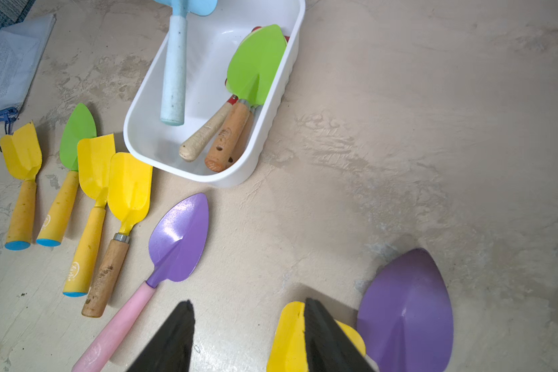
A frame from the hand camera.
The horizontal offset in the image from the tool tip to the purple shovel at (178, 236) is 3.4 inches left.
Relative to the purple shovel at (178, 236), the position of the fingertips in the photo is lower.
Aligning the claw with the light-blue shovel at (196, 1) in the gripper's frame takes 2.3 inches left and 5.8 inches up.
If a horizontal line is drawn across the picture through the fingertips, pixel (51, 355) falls below it.
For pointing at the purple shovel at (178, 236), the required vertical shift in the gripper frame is down.
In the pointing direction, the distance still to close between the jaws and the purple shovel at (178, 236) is 6.4 inches.
